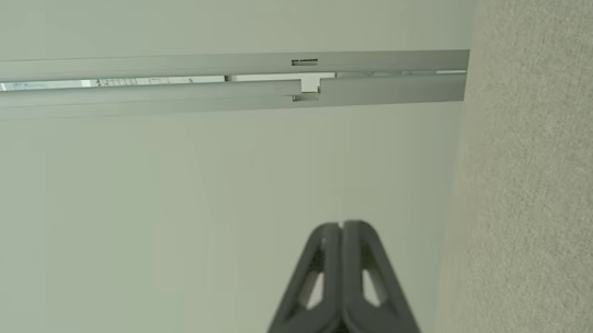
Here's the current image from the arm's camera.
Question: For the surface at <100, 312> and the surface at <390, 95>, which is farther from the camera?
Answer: surface at <100, 312>

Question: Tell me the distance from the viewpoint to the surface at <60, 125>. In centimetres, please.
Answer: 75.7

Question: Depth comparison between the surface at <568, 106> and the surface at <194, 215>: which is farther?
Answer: surface at <194, 215>

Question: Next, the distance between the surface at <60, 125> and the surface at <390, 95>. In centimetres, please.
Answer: 45.7

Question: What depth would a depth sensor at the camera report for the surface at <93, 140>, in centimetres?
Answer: 77.1

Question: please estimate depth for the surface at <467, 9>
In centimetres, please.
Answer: 69.6

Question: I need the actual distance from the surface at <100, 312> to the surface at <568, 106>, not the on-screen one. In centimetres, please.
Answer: 85.8

